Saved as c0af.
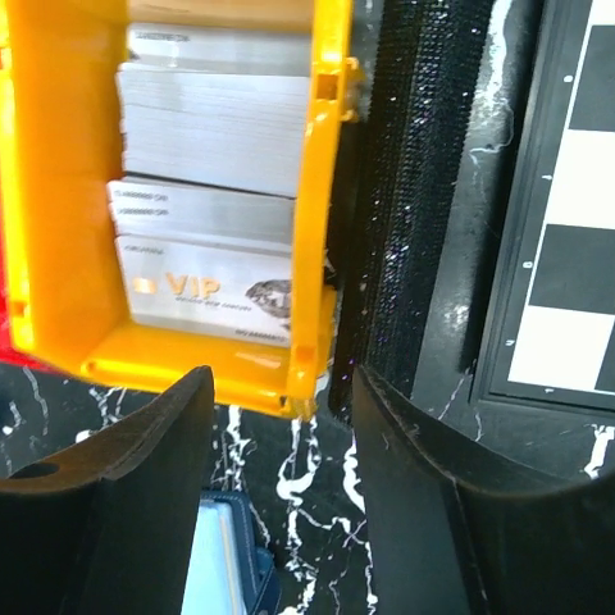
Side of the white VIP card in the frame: left.
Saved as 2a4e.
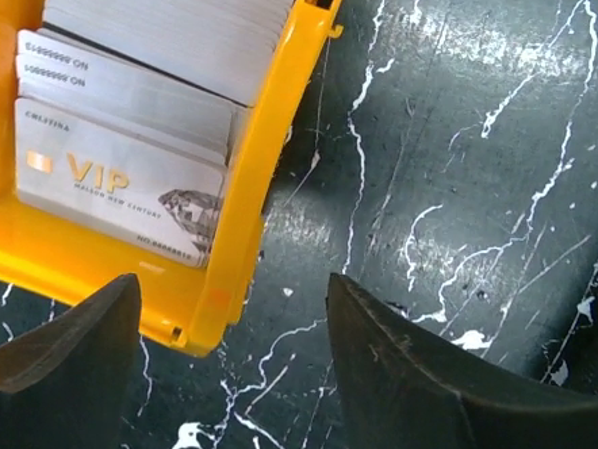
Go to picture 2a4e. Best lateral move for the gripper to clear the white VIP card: right.
